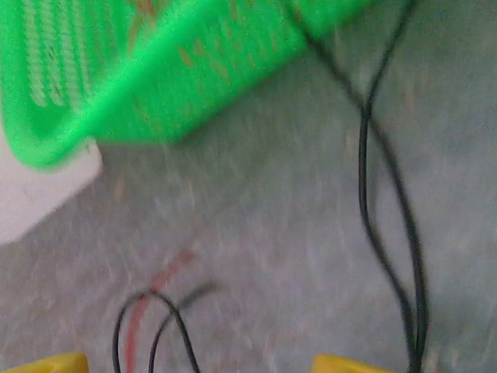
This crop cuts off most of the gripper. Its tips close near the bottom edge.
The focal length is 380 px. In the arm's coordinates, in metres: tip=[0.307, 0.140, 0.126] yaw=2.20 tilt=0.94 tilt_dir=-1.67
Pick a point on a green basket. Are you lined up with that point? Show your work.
Green basket: at (128, 69)
Where the gripper would land if lowered straight down: (373, 327)
Error right in the image ~ -0.047 m
Error up in the image ~ 0.101 m
Image right, in the arm's axes = (cos(yaw), sin(yaw)) = (cos(2.20), sin(2.20)) = (-0.589, 0.808)
Image up, in the arm's axes = (-sin(yaw), cos(yaw)) = (-0.808, -0.589)
Move = error right * image right + error up * image up = -0.047 * (-0.589, 0.808) + 0.101 * (-0.808, -0.589) = (-0.054, -0.097) m
New position = tip + move = (0.307, 0.140) + (-0.054, -0.097) = (0.253, 0.043) m
Distance to move = sqrt((-0.054)**2 + (-0.097)**2) = 0.111 m
Lined up (within 0.02 m)? 0.111 >= 0.02, so no
